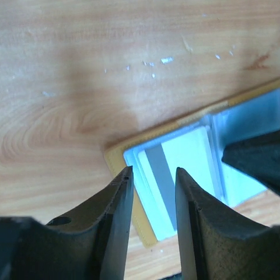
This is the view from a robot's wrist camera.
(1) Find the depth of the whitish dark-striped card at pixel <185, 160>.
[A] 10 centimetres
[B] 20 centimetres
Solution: B
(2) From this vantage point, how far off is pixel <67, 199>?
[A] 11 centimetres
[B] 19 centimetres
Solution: B
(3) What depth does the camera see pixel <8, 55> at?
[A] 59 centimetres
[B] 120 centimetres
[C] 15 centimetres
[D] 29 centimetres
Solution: C
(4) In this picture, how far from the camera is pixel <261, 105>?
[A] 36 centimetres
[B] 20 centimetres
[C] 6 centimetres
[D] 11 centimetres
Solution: B
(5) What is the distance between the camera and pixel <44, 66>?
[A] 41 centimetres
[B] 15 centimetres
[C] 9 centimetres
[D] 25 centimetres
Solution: B
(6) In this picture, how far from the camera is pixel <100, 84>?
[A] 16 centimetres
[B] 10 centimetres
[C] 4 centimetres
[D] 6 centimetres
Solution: A
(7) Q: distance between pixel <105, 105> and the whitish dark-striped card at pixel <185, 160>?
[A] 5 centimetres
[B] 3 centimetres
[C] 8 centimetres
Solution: C
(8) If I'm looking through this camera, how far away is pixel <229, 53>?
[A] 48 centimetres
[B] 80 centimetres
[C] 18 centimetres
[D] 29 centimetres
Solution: C
